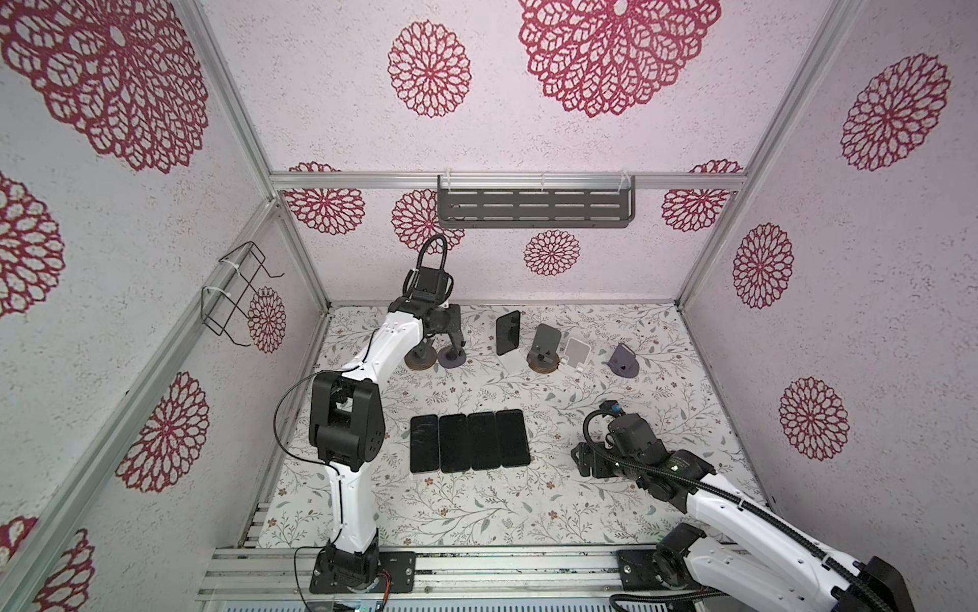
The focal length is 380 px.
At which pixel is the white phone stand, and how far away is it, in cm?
(515, 364), 108.5 cm
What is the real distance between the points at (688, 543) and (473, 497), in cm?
42.6
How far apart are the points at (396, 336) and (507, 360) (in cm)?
51.2
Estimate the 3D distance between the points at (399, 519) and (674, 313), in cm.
100.4
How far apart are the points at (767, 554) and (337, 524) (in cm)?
61.4
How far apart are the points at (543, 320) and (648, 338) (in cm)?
32.3
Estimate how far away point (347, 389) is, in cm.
55.9
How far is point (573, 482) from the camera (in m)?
0.874
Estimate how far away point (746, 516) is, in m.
0.501
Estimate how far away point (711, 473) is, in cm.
56.4
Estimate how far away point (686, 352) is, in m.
1.118
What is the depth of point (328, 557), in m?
0.657
